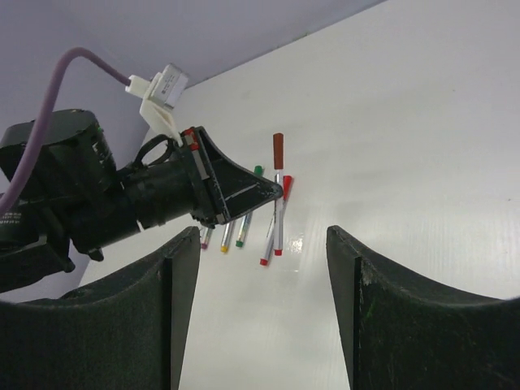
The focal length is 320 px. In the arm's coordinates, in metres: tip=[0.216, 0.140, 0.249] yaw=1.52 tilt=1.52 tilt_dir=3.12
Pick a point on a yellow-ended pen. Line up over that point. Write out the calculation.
Yellow-ended pen: at (226, 243)
Going straight down, the gripper lands at: (407, 330)
Error right in the image: about -0.236 m
Error up in the image: about 0.162 m
Image right, in the arm's axes = (cos(yaw), sin(yaw)) = (cos(1.52), sin(1.52)) = (0.051, 0.999)
Image up, in the arm's axes = (-sin(yaw), cos(yaw)) = (-0.999, 0.051)
Move = error right * image right + error up * image up = -0.236 * (0.051, 0.999) + 0.162 * (-0.999, 0.051) = (-0.174, -0.228) m
Target = tip + move = (0.216, 0.140) + (-0.174, -0.228) = (0.042, -0.088) m
Length of the move = sqrt((-0.174)^2 + (-0.228)^2) = 0.287 m
Lined up before moving (within 0.02 m)? 0.287 >= 0.02, so no
